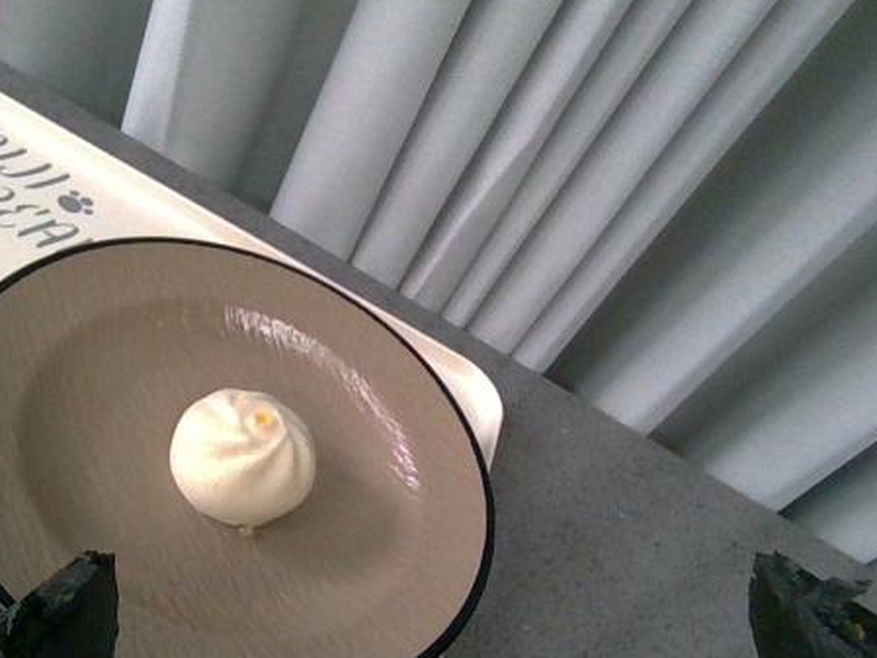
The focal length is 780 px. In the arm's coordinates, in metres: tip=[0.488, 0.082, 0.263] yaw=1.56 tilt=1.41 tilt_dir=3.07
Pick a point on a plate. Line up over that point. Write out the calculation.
Plate: at (67, 377)
Where the gripper would land: below the picture
Gap right in the picture ≈ -0.076 m
Gap up in the picture ≈ 0.183 m
Picture right, in the arm's axes = (cos(yaw), sin(yaw)) = (cos(1.56), sin(1.56)) = (0.011, 1.000)
Picture up, in the arm's axes = (-sin(yaw), cos(yaw)) = (-1.000, 0.011)
Move = gap right × picture right + gap up × picture up = -0.076 × (0.011, 1.000) + 0.183 × (-1.000, 0.011) = (-0.184, -0.074) m
Target = tip + move = (0.488, 0.082) + (-0.184, -0.074) = (0.304, 0.008) m
Length of the move = √((-0.184)² + (-0.074)²) = 0.198 m
Lined up before moving (within 0.02 m)? 0.198 ≥ 0.02, so no
